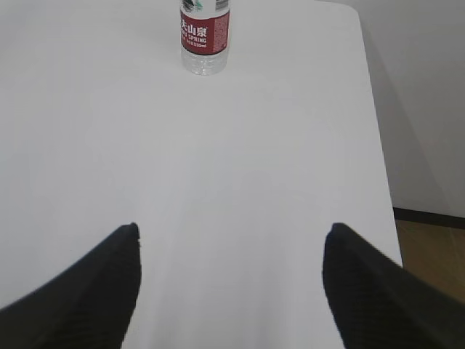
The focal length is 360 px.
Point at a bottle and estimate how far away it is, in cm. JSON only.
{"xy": [205, 37], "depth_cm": 44.3}
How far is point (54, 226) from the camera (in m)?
0.338
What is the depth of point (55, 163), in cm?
38.1
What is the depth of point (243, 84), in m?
0.489
